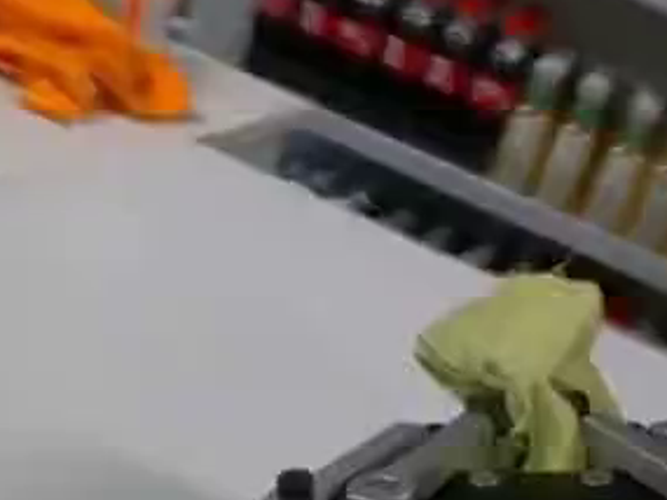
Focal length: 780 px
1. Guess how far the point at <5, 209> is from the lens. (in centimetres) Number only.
48.2
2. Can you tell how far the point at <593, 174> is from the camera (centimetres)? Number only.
107.5
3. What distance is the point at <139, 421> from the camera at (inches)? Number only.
13.7
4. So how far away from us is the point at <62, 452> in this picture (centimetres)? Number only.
32.3
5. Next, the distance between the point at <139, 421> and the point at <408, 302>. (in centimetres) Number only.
22.3
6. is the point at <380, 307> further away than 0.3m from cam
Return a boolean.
True
